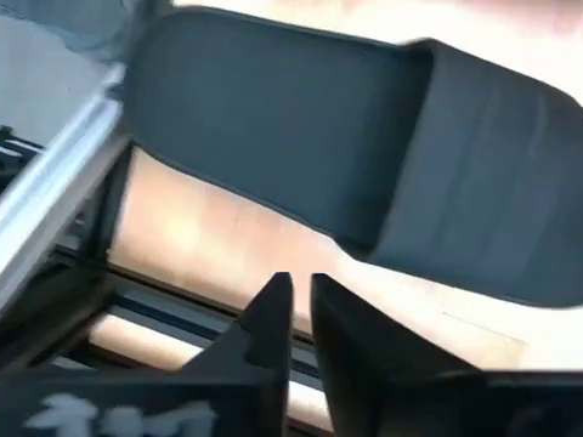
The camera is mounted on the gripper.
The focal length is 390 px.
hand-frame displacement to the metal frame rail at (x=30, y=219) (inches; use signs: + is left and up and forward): (+4.1, +0.0, +2.1)
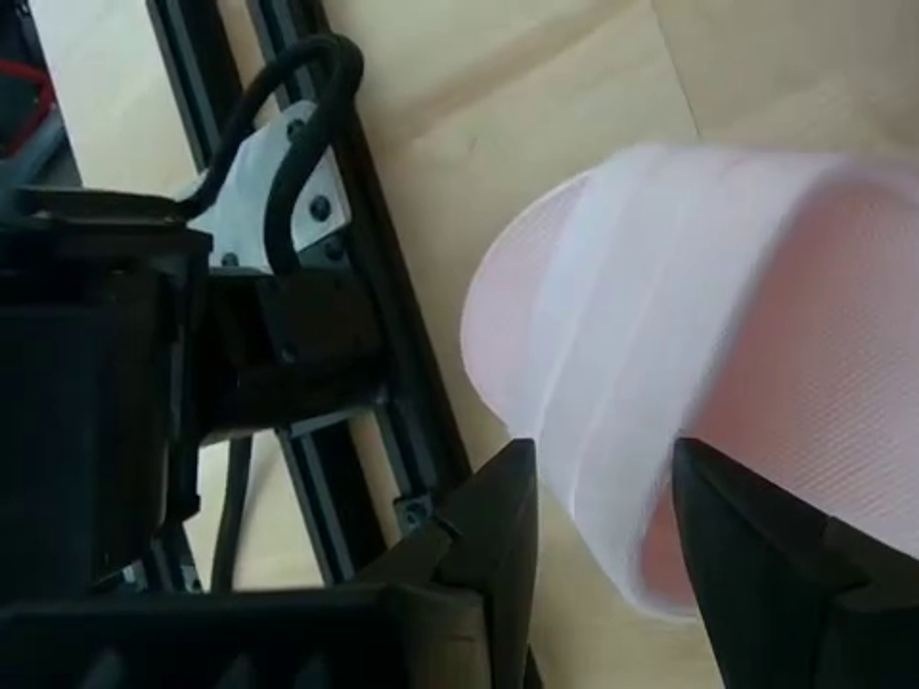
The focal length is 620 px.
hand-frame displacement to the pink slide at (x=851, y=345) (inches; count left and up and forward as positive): (-2.3, +0.3, +1.4)
